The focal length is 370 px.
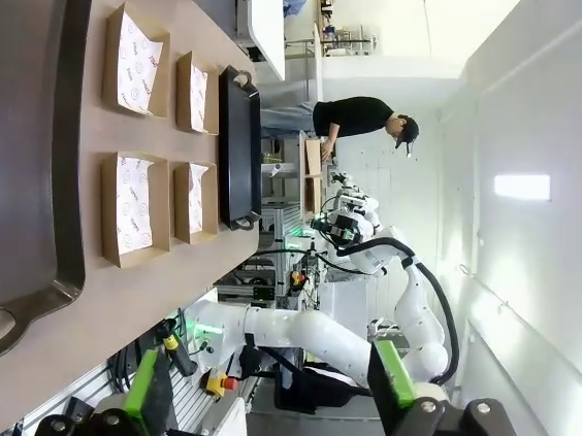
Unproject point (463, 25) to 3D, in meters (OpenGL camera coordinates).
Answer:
(2.102, 2.347, -3.783)

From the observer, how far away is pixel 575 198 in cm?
197.2

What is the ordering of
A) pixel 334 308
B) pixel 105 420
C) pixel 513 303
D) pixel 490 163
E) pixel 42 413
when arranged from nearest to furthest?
pixel 105 420
pixel 42 413
pixel 334 308
pixel 513 303
pixel 490 163

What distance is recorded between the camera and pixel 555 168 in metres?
2.209

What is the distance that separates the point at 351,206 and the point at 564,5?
2.244 metres

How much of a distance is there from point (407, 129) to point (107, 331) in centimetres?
244.3

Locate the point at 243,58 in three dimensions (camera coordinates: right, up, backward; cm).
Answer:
(-13.3, 45.1, -98.3)

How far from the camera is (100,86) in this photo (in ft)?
1.333

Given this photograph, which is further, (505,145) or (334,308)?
(505,145)

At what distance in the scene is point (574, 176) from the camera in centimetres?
197.0

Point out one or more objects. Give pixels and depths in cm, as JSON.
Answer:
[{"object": "brown tray", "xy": [4, 132], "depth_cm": 26.2}]

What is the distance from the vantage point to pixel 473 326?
143.62 inches

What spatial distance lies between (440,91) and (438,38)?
0.676 metres

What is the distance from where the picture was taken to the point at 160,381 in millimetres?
117

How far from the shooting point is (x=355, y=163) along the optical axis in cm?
464.2

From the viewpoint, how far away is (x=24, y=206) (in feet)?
0.962

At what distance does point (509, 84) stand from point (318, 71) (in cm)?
185.0

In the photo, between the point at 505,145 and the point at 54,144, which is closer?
the point at 54,144
